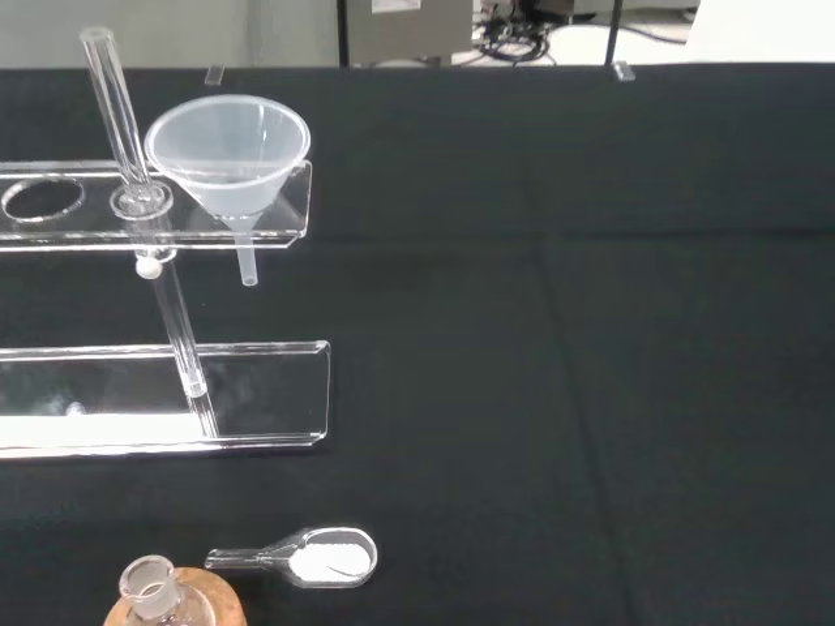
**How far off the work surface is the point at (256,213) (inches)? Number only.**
7.3

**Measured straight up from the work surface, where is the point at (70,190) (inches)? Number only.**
7.1

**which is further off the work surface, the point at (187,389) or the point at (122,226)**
point at (122,226)

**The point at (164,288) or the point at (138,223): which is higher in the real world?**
point at (138,223)

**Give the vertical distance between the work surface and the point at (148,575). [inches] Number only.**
3.2

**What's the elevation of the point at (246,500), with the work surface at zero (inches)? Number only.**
0.0

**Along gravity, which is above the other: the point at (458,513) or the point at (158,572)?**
point at (158,572)

